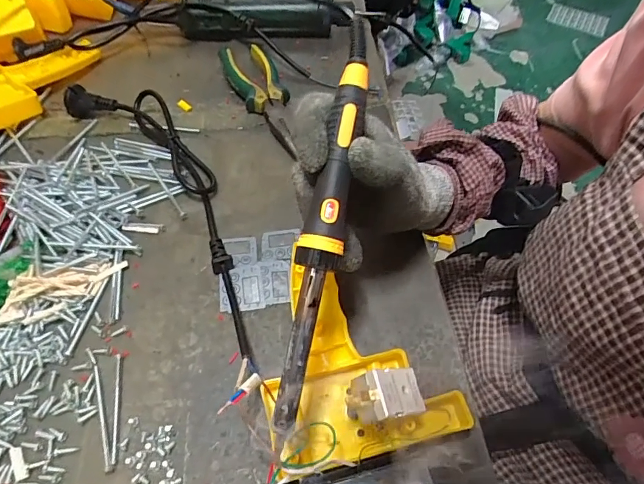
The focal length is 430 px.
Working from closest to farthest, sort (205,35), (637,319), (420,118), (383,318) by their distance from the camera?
(637,319), (383,318), (205,35), (420,118)

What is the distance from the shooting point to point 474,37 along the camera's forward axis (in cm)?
165.0

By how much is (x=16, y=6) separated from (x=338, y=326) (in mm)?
499

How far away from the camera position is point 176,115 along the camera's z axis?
455mm

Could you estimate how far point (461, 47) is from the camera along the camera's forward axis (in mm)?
1640

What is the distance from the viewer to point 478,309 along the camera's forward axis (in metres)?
0.474

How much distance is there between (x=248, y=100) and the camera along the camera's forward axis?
446mm

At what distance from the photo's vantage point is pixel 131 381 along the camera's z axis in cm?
30.5

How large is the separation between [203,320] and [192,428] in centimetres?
7.8

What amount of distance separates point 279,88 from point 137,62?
7.31 inches

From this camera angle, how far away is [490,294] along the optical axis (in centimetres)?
47.7

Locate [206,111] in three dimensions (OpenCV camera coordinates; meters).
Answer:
(-0.124, -0.139, 0.458)

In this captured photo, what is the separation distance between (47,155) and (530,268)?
46.2cm

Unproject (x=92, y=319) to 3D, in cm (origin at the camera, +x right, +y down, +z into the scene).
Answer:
(-17.5, 5.9, 32.7)

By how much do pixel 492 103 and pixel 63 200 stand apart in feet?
5.050

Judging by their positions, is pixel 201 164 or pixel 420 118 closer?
pixel 201 164

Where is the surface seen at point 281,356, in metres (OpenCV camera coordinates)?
(-0.030, 0.085, 0.319)

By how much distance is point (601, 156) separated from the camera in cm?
35.3

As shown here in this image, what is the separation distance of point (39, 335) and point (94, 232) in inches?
3.56

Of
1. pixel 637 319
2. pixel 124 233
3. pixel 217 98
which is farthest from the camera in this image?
pixel 217 98

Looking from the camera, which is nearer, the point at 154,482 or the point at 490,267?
the point at 154,482

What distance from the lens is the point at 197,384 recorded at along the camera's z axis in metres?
0.305

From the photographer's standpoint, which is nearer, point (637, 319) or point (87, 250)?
point (637, 319)
